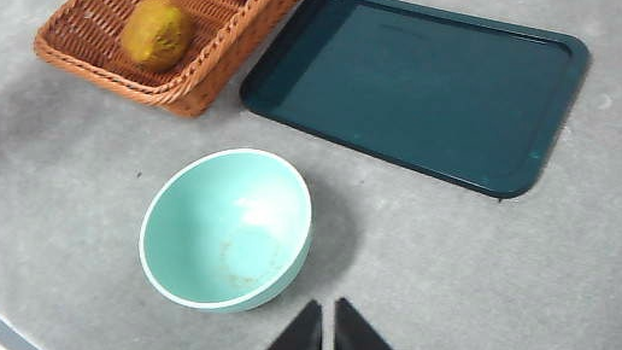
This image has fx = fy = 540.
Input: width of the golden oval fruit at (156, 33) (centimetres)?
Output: Probably around 5.6 cm.
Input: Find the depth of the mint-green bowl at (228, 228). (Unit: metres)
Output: Roughly 0.422 m.
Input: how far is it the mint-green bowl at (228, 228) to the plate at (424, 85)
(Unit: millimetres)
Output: Around 201 mm, point to point.
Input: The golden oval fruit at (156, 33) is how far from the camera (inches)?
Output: The camera is 18.9 in from the golden oval fruit at (156, 33).
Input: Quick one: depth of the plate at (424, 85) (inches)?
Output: That's 17.9 in.
